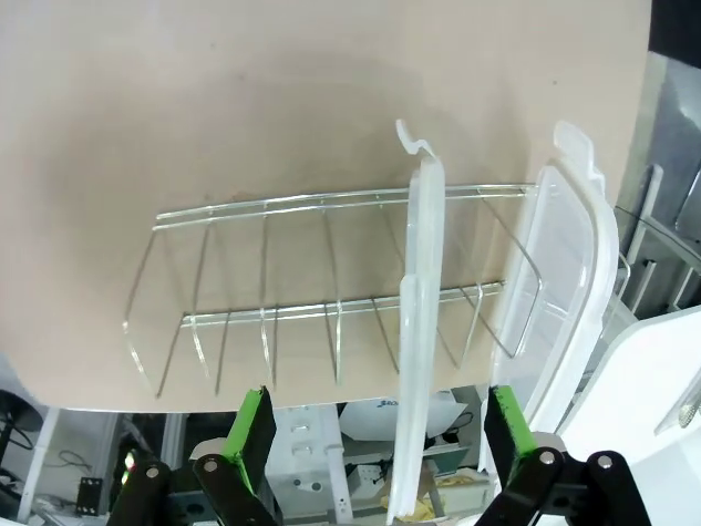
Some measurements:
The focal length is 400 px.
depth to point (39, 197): 0.225 m.
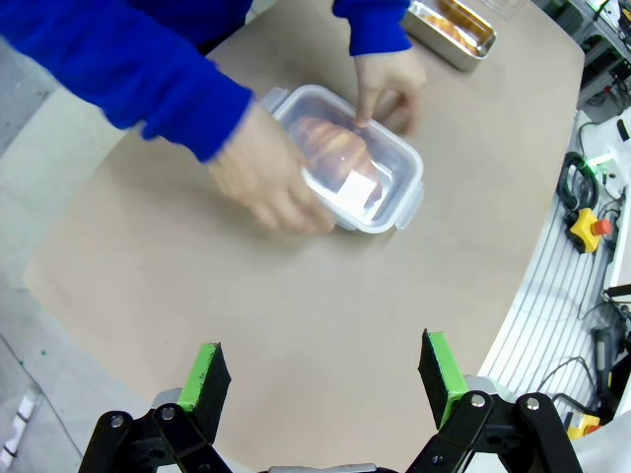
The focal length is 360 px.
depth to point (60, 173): 1.274 m.
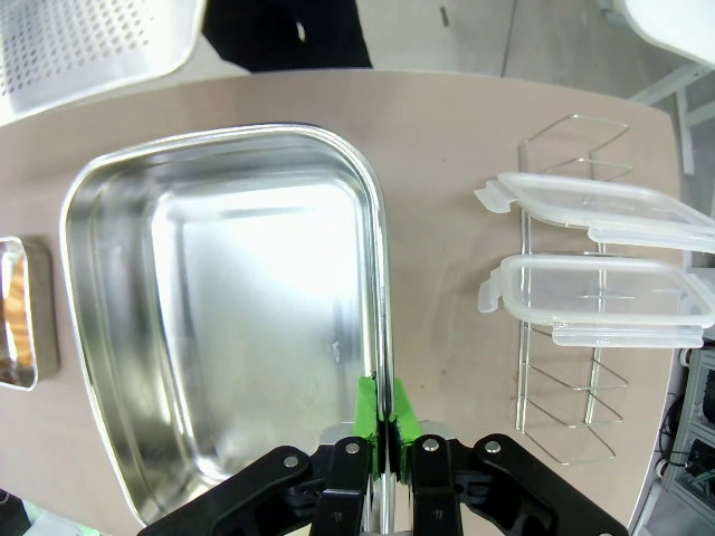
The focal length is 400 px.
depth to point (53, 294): 0.406 m.
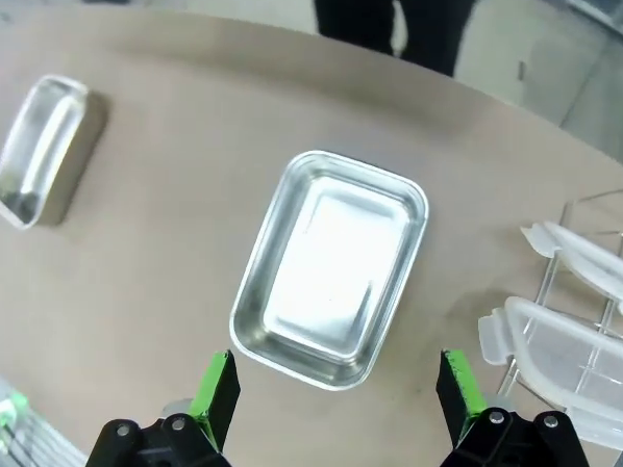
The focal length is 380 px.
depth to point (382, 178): 0.314 m.
